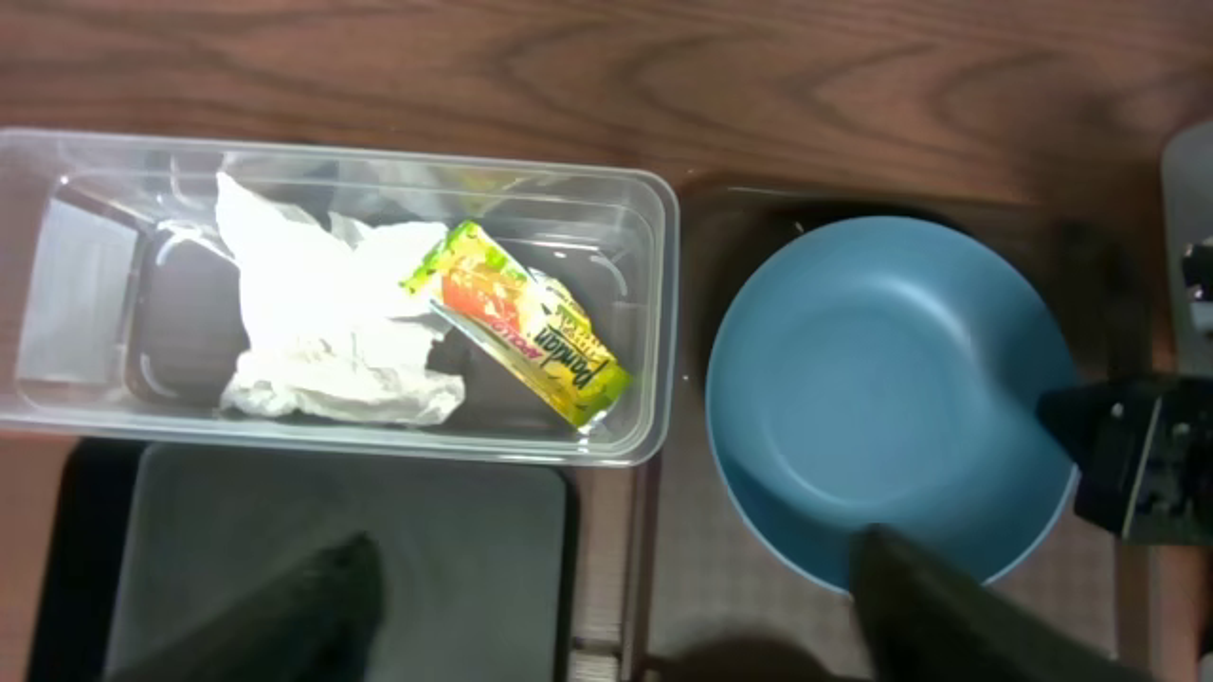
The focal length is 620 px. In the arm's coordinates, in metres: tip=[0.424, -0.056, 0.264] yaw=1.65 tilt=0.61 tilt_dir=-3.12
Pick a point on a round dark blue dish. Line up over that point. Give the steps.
Round dark blue dish: pixel (891, 353)
Where the gripper would land: (587, 471)
Error right in the picture ≈ 0.182 m
Error up in the picture ≈ 0.072 m
Picture right, in the arm's axes = (cos(yaw), sin(yaw)) = (cos(1.65), sin(1.65)) = (-0.079, 0.997)
Picture up, in the arm's axes = (-sin(yaw), cos(yaw)) = (-0.997, -0.079)
Move = error right * picture right + error up * picture up = 0.182 * (-0.079, 0.997) + 0.072 * (-0.997, -0.079) = (-0.086, 0.176) m
Goal = tip + move = (0.424, -0.056) + (-0.086, 0.176) = (0.338, 0.120) m
Distance to move = sqrt((-0.086)^2 + 0.176^2) = 0.196 m
Lined up before the move (within 0.02 m)? 0.196 >= 0.02, so no
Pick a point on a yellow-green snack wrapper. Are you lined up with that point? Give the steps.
Yellow-green snack wrapper: pixel (499, 300)
Where the gripper would land: (587, 471)
Error right in the picture ≈ -0.053 m
Error up in the picture ≈ 0.096 m
Picture right, in the arm's axes = (cos(yaw), sin(yaw)) = (cos(1.65), sin(1.65)) = (-0.079, 0.997)
Picture up, in the arm's axes = (-sin(yaw), cos(yaw)) = (-0.997, -0.079)
Move = error right * picture right + error up * picture up = -0.053 * (-0.079, 0.997) + 0.096 * (-0.997, -0.079) = (-0.092, -0.060) m
Goal = tip + move = (0.424, -0.056) + (-0.092, -0.060) = (0.332, -0.116) m
Distance to move = sqrt((-0.092)^2 + (-0.060)^2) = 0.110 m
Lined up (within 0.02 m)? 0.110 >= 0.02, so no
